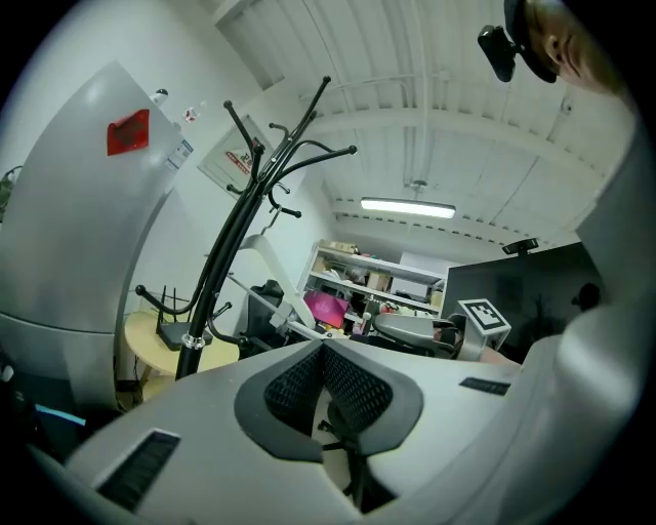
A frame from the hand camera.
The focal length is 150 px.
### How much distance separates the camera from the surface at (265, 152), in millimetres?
1119 mm

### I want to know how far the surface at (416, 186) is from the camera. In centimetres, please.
142.3 cm

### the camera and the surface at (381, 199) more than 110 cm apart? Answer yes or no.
Yes

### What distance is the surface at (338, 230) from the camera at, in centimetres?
326.4 cm

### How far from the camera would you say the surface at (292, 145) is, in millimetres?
385 mm

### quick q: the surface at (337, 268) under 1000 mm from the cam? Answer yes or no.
No

